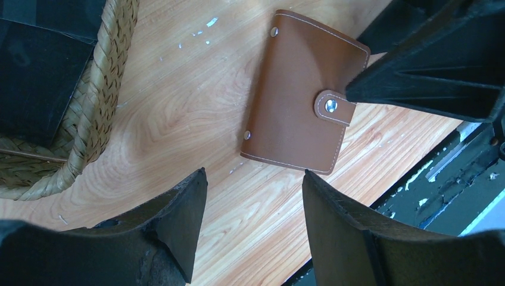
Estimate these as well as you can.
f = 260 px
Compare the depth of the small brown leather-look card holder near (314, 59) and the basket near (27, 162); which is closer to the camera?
The basket
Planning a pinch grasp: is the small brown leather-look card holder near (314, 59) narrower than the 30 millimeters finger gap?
No
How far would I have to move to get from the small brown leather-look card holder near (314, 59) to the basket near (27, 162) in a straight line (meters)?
~0.184 meters
